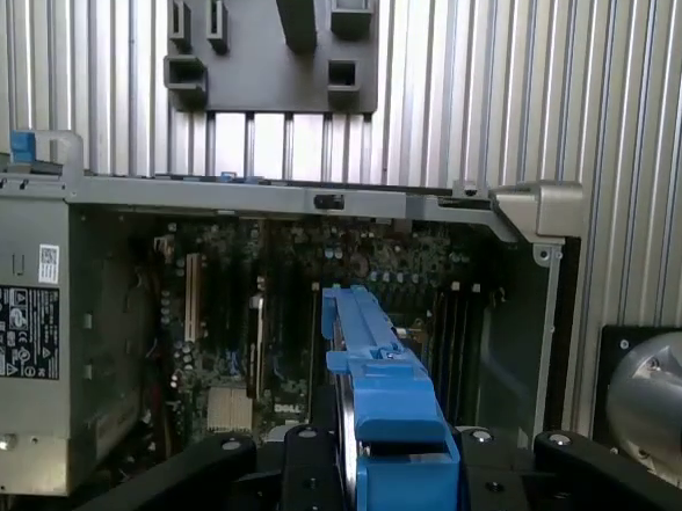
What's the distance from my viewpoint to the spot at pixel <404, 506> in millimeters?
The scene depth at the spot at pixel <404, 506> is 97 mm.
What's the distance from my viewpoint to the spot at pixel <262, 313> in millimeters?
The scene depth at the spot at pixel <262, 313> is 404 mm.
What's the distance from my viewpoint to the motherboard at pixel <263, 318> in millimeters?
The scene depth at the motherboard at pixel <263, 318> is 410 mm.
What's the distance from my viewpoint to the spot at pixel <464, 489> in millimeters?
The scene depth at the spot at pixel <464, 489> is 94 mm.
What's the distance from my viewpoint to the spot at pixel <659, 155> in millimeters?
The scene depth at the spot at pixel <659, 155> is 481 mm.
